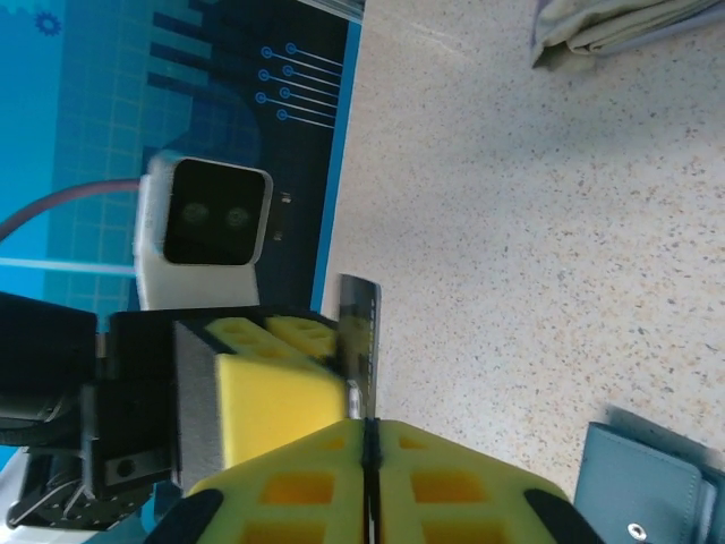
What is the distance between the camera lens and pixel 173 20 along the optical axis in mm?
662

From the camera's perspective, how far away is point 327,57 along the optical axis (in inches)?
30.47

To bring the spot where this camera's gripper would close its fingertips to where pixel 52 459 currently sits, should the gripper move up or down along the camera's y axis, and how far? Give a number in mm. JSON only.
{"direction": "down", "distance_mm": 70}

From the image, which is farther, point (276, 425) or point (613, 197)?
point (613, 197)

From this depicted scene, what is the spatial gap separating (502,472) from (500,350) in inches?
13.50

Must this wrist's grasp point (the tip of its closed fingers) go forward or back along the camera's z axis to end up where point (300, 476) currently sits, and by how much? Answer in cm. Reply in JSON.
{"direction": "back", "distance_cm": 2.3}

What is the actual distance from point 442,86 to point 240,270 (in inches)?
15.85

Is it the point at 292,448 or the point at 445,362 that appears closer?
the point at 292,448

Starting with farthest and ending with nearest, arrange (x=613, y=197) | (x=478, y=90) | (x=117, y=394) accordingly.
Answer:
1. (x=478, y=90)
2. (x=613, y=197)
3. (x=117, y=394)

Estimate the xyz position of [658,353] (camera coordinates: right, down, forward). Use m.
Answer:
(0.185, 0.048, 0.276)

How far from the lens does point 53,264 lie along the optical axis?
640 millimetres

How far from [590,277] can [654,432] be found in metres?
0.109

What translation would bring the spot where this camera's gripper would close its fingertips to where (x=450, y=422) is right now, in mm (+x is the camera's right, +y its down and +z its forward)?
(85, 111, 349)

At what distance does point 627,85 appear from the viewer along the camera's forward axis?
0.309m

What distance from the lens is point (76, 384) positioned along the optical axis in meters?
0.206

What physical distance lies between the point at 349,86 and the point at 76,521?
0.711m

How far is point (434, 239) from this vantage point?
0.492 meters

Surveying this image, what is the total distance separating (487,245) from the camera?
1.370 feet

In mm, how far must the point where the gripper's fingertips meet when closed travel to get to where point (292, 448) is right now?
23

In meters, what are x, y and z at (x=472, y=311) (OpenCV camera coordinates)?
(0.105, 0.033, 0.428)

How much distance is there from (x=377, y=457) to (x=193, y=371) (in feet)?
0.286

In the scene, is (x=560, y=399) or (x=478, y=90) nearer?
(x=560, y=399)

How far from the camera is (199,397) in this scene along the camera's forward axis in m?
0.136

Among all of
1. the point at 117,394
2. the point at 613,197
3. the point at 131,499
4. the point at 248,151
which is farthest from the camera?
the point at 248,151

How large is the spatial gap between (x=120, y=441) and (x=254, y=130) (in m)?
0.664

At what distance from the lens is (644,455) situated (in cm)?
26.3

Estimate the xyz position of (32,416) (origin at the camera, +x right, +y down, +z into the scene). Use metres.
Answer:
(-0.153, 0.064, 0.202)
